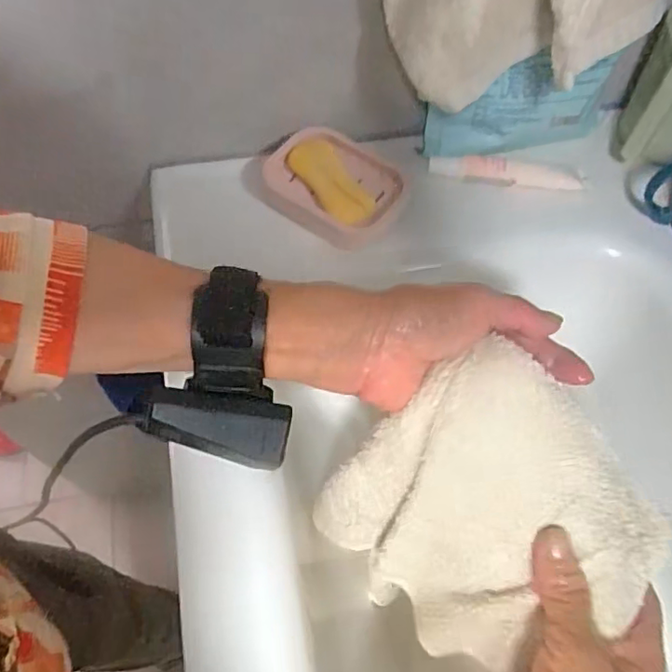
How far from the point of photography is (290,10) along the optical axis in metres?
0.409

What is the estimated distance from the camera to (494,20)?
38.6 cm

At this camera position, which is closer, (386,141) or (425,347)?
(425,347)

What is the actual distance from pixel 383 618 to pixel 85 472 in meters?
0.963

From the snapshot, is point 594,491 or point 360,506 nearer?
point 594,491

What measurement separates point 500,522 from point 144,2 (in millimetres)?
400

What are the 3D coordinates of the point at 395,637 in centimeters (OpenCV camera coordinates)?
(4.2, 21.6, 41.1)

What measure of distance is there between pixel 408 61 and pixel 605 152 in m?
0.209

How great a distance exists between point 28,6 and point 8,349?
0.853 feet

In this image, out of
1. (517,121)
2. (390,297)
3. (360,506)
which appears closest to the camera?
(390,297)

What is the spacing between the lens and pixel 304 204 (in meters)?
0.446

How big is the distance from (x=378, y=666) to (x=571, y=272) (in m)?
0.337

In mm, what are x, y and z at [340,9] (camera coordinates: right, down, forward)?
(3, -233, 411)

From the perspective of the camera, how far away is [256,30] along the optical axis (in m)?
0.419

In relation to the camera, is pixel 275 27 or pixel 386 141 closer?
pixel 275 27

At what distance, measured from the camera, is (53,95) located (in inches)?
16.76

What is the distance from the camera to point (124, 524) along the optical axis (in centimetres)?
118.4

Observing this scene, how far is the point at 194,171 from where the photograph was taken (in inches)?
19.32

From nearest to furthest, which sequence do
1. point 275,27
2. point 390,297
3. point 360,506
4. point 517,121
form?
point 390,297, point 360,506, point 275,27, point 517,121

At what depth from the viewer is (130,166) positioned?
1.580 ft

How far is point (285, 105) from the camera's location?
1.536ft

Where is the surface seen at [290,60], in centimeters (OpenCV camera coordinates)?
(-3.5, -21.1, 44.0)

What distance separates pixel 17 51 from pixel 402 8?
26.8cm
